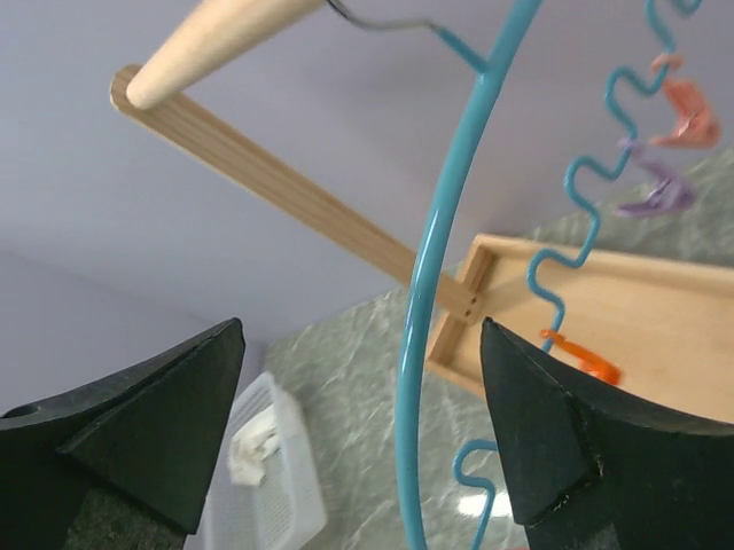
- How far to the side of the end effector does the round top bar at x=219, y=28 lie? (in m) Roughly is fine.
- left: 0.07 m
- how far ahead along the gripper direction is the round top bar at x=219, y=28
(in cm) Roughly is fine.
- about 13 cm
